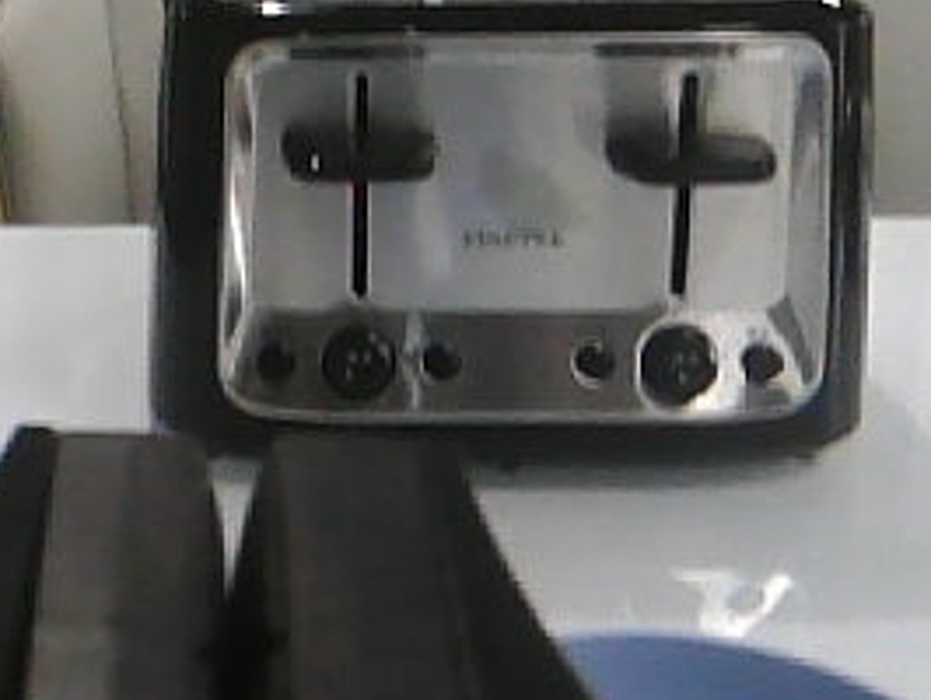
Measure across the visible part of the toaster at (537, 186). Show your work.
Actual size ≈ 25.4 cm
Edge pixels: (160, 183), (867, 189)
Size in the image = √((867 - 160)² + (189 - 183)²) = 707 px
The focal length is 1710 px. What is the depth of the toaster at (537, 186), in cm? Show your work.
Depth = focal length · actual size / size in the image = 1710 · 25.4 / 707 = 61.4 cm
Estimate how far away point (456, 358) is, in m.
0.624
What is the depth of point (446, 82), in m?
0.606
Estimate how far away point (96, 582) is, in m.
0.097
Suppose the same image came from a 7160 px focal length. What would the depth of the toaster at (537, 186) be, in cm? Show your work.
Depth = focal length · actual size / size in the image = 7160 · 25.4 / 707 = 257.2 cm
